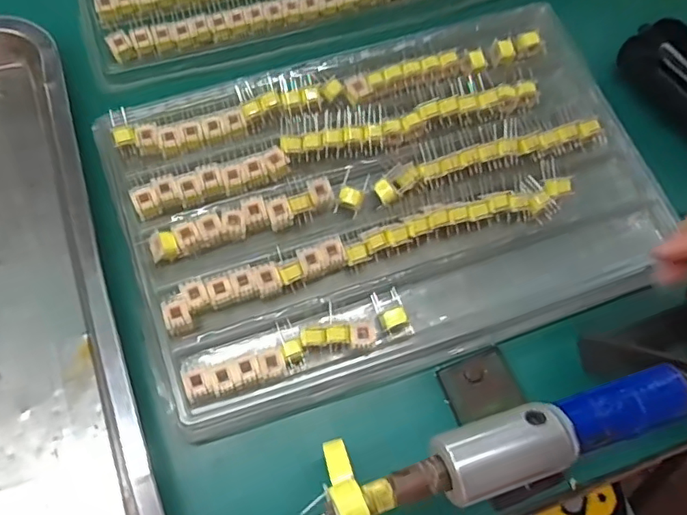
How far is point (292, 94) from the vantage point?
0.348 m

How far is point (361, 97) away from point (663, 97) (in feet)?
0.737

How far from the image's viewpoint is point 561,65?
398 millimetres

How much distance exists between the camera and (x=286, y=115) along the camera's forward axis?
0.348m

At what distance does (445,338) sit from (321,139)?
0.466ft

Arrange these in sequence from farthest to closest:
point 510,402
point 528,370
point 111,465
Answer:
point 528,370 → point 510,402 → point 111,465

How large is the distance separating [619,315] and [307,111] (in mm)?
230

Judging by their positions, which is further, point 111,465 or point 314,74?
point 314,74

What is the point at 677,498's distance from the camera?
24.12 inches

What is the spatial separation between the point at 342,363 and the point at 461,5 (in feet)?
0.956

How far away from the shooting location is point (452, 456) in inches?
7.25

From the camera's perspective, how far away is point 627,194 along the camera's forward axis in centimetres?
37.5

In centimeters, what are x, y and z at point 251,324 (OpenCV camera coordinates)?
(-5.2, 3.8, 29.8)

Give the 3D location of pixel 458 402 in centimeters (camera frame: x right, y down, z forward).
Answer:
(6.4, 8.3, 31.5)

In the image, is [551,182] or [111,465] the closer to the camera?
[111,465]

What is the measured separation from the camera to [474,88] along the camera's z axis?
369mm

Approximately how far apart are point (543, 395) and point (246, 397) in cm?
21.2

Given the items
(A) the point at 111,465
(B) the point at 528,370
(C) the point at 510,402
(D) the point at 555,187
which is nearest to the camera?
(A) the point at 111,465

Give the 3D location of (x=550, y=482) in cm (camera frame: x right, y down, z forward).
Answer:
(11.3, 12.5, 30.9)

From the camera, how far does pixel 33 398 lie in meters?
0.284

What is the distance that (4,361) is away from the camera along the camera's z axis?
29.0cm

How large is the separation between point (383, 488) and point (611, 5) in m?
0.504

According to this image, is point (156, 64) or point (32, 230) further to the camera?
point (156, 64)
